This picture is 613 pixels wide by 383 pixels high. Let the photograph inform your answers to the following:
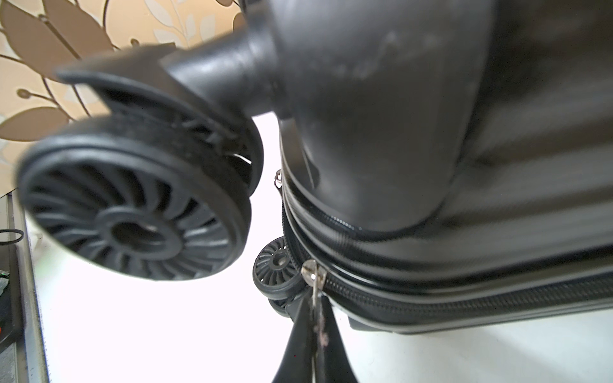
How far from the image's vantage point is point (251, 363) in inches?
6.94

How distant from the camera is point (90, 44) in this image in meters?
0.496

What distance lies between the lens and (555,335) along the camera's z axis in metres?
0.148

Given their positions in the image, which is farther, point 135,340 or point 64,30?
point 64,30

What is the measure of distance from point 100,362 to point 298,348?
26.0 cm

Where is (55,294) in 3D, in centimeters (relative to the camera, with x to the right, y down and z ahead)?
(-31.3, 12.1, 26.6)

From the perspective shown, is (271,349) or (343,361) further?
(271,349)

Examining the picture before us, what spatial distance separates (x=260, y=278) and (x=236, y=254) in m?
0.113

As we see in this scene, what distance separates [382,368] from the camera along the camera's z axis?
15.7 centimetres

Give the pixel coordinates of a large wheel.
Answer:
(132, 212)

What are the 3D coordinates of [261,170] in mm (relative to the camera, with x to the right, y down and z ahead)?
(-18, -7, 85)

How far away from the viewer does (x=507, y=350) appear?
149mm

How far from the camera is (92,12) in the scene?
0.475 meters

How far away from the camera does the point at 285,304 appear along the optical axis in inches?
7.23

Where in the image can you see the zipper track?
(467, 304)

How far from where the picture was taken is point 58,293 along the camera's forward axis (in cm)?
26.5

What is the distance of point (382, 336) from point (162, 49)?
0.207 metres

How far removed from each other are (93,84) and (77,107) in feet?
2.251

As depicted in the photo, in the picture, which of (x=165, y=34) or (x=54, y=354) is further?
(x=165, y=34)
